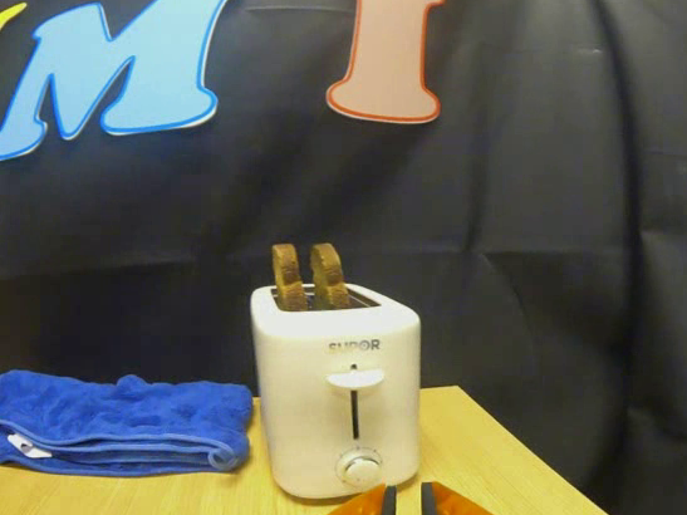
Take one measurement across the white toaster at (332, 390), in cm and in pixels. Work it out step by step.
Physical size ≈ 11.6 cm
Endpoints: (259, 394), (418, 387)
Size in pixels = √((418 - 259)² + (394 - 387)²) = 159 px
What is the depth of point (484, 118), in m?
0.50
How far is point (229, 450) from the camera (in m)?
0.31
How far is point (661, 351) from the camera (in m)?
0.40
